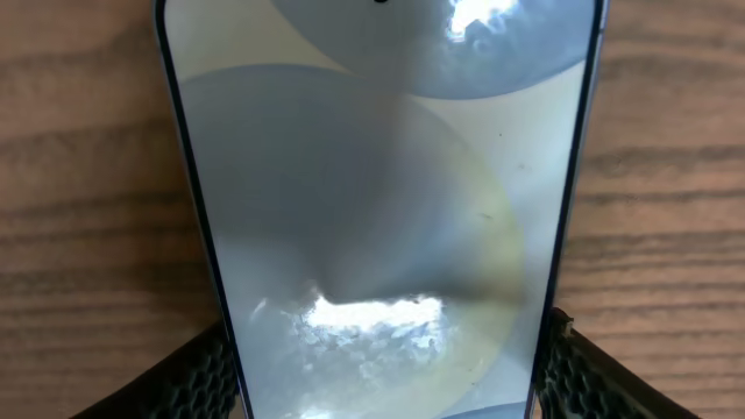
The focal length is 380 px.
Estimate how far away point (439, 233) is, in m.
0.08
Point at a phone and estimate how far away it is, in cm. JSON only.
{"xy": [381, 116], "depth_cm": 7.0}
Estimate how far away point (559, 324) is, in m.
0.09
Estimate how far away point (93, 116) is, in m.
0.08
